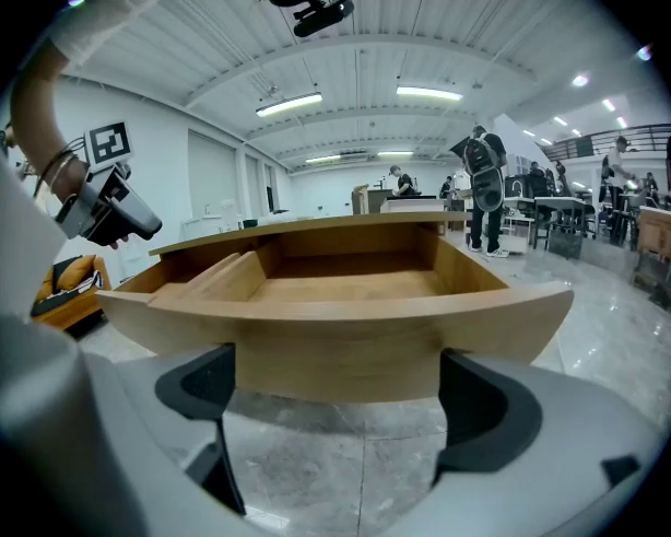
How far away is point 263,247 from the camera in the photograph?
310 mm

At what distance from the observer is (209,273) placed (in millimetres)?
208

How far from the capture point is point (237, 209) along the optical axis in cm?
367.7

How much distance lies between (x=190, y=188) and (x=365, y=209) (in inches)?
129.38

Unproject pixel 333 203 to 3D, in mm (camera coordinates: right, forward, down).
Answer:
(-63, 5971, -2424)

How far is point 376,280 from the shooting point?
0.27m

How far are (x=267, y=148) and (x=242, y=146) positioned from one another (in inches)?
42.33

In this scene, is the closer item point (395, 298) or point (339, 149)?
point (395, 298)

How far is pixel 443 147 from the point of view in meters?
4.00

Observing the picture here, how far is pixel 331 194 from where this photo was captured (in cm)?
586.6

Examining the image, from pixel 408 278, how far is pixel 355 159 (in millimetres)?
6419

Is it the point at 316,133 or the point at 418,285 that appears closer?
the point at 418,285

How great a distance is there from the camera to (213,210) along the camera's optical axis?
2.92 metres

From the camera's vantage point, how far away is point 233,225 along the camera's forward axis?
2.124 feet

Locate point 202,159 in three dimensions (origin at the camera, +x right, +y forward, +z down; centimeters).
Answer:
(-266.5, 241.6, -219.5)

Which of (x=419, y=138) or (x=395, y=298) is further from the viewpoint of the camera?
(x=419, y=138)

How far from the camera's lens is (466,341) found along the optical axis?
90 mm

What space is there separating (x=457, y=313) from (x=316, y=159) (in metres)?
6.20

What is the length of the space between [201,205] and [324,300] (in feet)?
12.21

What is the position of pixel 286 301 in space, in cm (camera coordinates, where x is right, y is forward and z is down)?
(-7.4, 24.4, 5.0)

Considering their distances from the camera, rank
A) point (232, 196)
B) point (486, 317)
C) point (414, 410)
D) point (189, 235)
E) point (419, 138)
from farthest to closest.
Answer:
point (419, 138)
point (232, 196)
point (189, 235)
point (414, 410)
point (486, 317)

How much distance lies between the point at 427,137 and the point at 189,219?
20.627 ft

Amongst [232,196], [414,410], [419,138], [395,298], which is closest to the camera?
[395,298]
